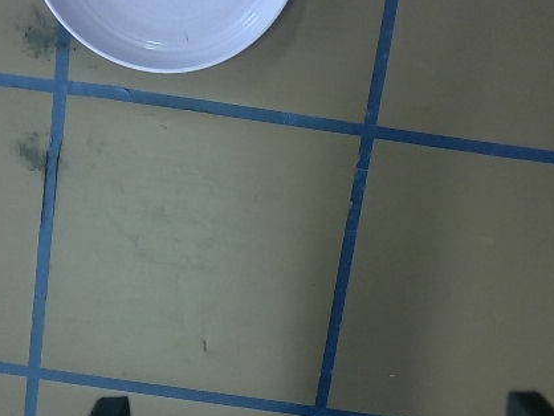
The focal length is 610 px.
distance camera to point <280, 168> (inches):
18.9
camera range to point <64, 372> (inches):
20.3
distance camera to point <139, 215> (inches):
19.2
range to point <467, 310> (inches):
19.9
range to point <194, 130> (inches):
18.7
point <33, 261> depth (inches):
19.5
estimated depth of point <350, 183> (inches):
19.0
